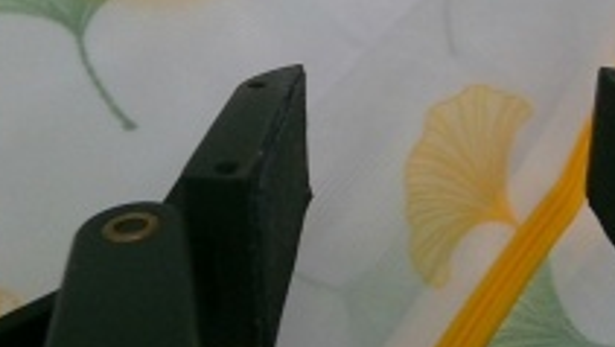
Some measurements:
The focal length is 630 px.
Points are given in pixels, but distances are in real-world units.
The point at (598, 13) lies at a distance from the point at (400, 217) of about 10 cm.
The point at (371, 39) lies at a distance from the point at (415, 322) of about 8 cm.
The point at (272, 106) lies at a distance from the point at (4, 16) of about 10 cm.
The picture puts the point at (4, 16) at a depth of 16 cm.
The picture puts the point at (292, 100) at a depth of 10 cm.
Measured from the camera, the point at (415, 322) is 16 cm away.
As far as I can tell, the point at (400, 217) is 17 cm from the camera.
